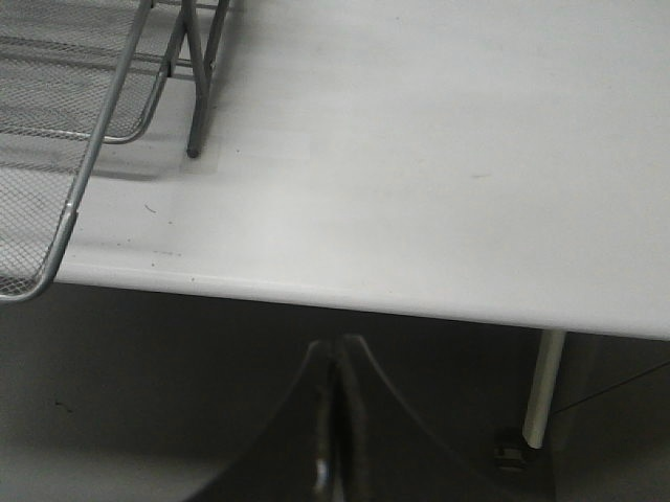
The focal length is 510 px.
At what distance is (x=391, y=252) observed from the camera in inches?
15.88

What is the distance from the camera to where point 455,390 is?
106.9 centimetres

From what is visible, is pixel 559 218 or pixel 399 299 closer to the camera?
pixel 399 299

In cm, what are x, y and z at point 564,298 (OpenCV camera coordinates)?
(17.7, 4.5, 39.4)

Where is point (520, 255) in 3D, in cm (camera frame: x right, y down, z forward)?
(14.9, 1.3, 40.9)

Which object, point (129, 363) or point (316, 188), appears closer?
point (316, 188)

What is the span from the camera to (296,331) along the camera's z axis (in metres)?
1.026

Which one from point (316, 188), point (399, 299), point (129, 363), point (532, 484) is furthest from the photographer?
point (129, 363)

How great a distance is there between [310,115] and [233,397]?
753mm

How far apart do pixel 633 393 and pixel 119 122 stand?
27.74 inches

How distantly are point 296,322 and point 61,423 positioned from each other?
501mm

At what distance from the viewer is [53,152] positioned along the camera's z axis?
1.401ft

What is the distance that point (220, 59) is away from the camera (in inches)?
19.30

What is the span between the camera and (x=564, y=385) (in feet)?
2.915

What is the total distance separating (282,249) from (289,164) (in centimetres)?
8.1

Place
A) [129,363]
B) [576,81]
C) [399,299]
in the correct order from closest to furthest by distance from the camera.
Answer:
1. [399,299]
2. [576,81]
3. [129,363]

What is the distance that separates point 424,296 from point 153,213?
220 mm

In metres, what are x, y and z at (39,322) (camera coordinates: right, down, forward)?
(-0.620, 0.178, 1.104)

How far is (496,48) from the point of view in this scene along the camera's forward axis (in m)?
0.524

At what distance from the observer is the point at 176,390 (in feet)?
3.450

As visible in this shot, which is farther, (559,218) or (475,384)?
(475,384)

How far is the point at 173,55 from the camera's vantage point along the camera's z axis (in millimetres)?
389

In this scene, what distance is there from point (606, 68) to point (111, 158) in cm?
47.7
